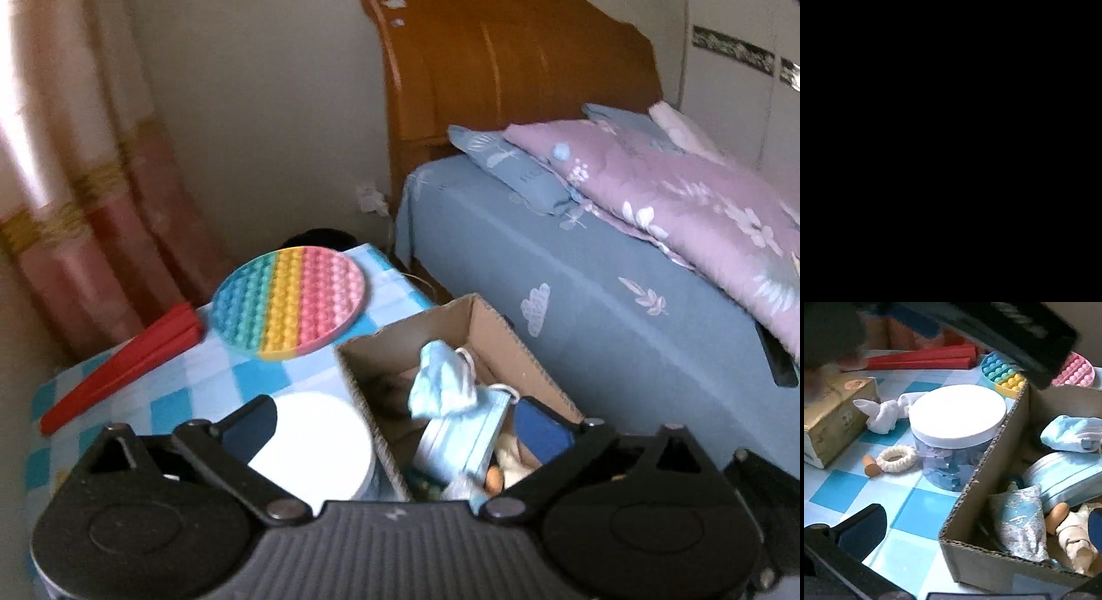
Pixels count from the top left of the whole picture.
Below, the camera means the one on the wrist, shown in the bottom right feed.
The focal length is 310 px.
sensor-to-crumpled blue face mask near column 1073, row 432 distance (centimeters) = 27
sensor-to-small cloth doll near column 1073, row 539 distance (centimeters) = 22
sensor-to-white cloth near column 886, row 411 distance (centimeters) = 40
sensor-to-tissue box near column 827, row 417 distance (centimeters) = 35
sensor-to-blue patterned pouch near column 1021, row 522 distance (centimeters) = 24
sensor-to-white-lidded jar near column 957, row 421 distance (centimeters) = 30
